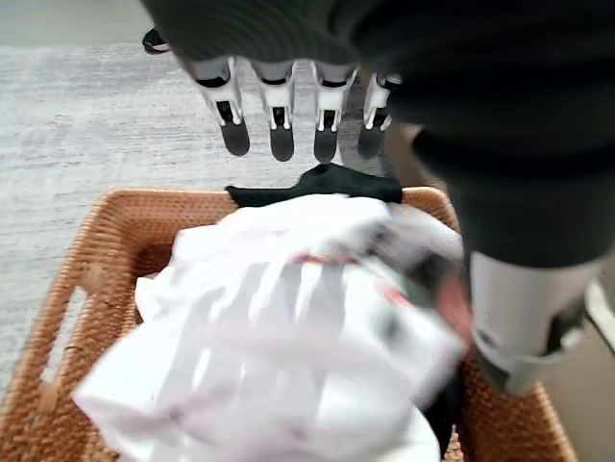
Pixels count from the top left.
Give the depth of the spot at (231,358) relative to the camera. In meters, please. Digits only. 0.209
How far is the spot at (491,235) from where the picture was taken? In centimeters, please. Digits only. 7.0
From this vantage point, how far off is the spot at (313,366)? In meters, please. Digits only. 0.207
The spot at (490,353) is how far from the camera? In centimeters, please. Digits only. 10.5
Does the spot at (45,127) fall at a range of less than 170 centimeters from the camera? yep
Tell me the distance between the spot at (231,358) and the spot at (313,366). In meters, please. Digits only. 0.058
